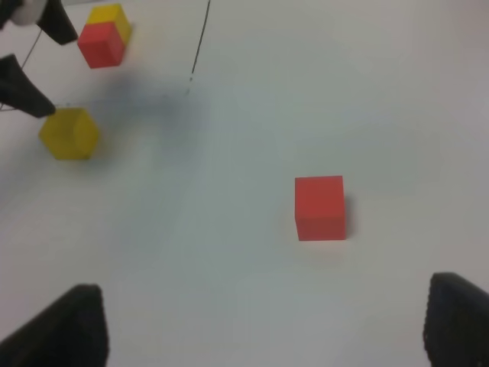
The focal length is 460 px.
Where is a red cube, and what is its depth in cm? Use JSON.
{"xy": [319, 207], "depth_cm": 37.3}
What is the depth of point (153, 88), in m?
0.554
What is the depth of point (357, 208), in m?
0.406
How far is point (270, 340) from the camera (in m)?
0.348
